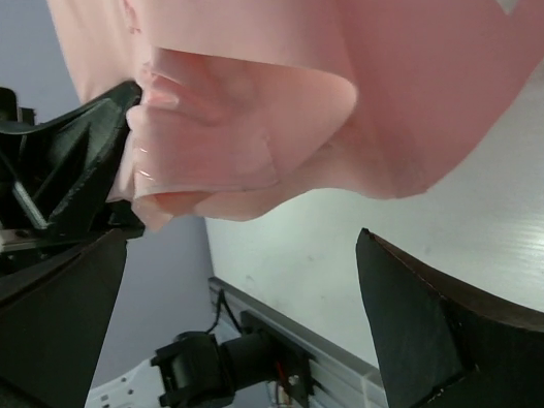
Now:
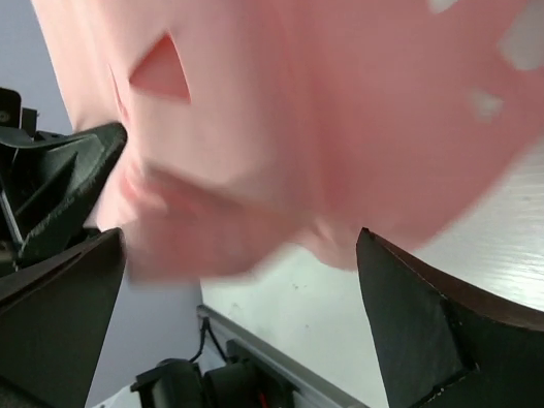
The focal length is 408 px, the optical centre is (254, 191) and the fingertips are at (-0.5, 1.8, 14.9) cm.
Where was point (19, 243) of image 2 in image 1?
[41, 227]
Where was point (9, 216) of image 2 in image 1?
[26, 203]
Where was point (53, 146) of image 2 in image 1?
[62, 123]
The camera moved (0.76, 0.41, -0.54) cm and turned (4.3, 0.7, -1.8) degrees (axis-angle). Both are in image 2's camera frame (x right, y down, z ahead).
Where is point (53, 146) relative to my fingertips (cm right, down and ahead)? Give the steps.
In image 1: (62, 123)
Lens distortion: small
Without the rotation = (62, 123) rotated by (-4.3, -0.7, 1.8) degrees = (60, 148)
Disparity in x = 60 - 53 = 7 px, too small to triangulate
Estimated depth ≈ 22.6 cm
Right of the camera = (x - centre x) · depth / focal length = (53 - 254) · 22.6 / 408 = -11.1 cm
Down from the camera = (y - centre y) · depth / focal length = (146 - 191) · 22.6 / 408 = -2.5 cm
From the fingertips = (right, down, depth) - fingertips = (-11.1, -2.5, 22.6) - (-0.5, 1.8, 14.9) = (-10.6, -4.3, 7.7) cm
Is that point where the fingertips would close? no
